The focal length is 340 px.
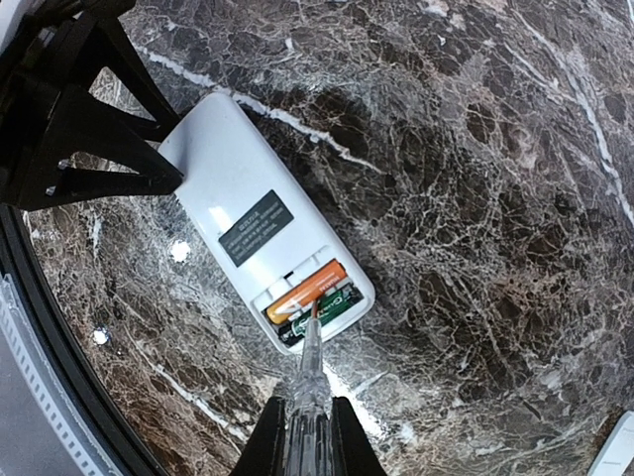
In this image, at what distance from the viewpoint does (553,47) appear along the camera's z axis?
0.126m

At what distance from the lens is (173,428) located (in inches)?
7.54

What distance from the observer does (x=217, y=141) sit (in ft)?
0.513

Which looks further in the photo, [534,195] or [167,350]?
[167,350]

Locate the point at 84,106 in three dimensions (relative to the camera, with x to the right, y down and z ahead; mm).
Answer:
(-79, -47, 96)

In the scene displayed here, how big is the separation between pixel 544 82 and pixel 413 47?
70mm

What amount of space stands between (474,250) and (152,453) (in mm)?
252

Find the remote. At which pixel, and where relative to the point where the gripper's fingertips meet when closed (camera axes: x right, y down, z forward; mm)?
(233, 188), offset (-35, -75, 61)

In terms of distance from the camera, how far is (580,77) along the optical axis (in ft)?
0.403

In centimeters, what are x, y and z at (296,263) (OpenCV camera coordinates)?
(-0.5, 1.1, 14.6)

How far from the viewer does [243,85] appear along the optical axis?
0.173 m

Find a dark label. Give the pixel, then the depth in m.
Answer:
(256,228), 0.151 m

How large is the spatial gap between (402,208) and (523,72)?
0.096 m

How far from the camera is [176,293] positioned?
18.6 centimetres

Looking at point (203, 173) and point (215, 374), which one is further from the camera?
point (215, 374)

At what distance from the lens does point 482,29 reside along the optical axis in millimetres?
137

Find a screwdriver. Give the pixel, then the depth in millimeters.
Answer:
[309,382], 95 millimeters

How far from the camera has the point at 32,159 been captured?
9.4cm

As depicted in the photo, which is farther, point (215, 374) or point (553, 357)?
point (215, 374)

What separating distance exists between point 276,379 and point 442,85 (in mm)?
172
